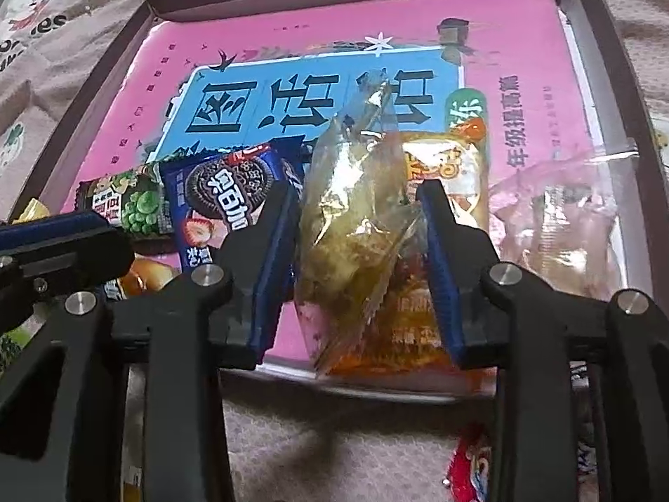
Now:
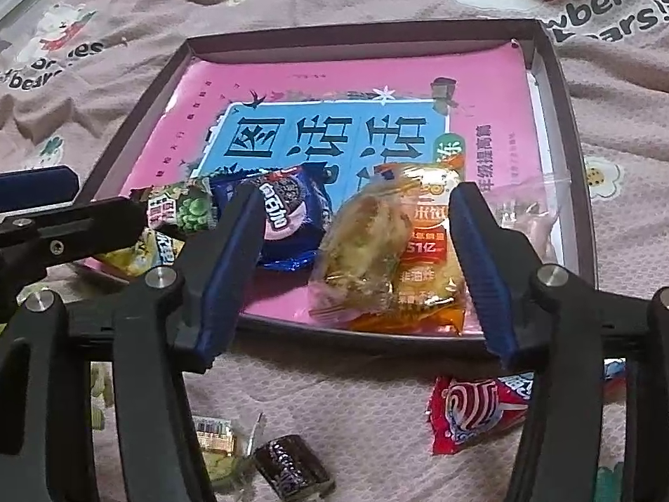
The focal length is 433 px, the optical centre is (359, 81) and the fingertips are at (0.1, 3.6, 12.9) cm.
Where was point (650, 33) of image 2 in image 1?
out of view
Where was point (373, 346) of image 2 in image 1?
[368, 397]
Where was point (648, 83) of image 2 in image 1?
out of view
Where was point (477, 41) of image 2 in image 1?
out of view
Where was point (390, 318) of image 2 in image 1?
[380, 358]
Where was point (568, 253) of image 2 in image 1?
[635, 255]
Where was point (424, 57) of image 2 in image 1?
out of view
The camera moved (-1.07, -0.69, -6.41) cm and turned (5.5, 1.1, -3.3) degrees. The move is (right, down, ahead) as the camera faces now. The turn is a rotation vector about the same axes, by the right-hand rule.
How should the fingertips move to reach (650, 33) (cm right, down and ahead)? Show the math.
Same point in image 1: out of view, so can't triangulate
Estimated depth: about 26.9 cm
Right of the camera: about 21.8 cm
Down from the camera: about -3.6 cm
From the fingertips = (right, down, depth) - fingertips = (21.8, -3.6, 26.9) - (0.1, 3.6, 12.9) = (21.7, -7.2, 14.0) cm
Between the fingers? no
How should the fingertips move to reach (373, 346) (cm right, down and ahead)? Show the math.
Same point in image 1: (368, 397)
Lens distortion: too large to triangulate
Estimated depth: about 16.1 cm
Right of the camera: about 0.6 cm
Down from the camera: about 11.4 cm
From the fingertips = (right, down, depth) - fingertips = (0.6, 11.4, 16.1) - (0.1, 3.6, 12.9) = (0.5, 7.8, 3.2) cm
Between the fingers? no
